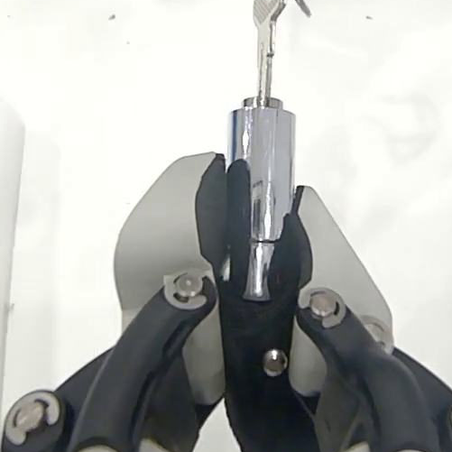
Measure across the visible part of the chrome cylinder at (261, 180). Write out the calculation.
True span ≈ 5.2 cm
Endpoints: (261, 103), (261, 300)
Apparent span = 300 - 103 = 197 px
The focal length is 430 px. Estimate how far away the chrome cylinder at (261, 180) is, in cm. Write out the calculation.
Depth = focal length · true span / apparent span = 430 · 5.2 / 197 = 11.4 cm
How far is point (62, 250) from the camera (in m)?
0.304
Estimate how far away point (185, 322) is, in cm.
8.4
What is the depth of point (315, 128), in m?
0.353
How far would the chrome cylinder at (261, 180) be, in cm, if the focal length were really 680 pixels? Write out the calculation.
Depth = focal length · true span / apparent span = 680 · 5.2 / 197 = 17.9 cm
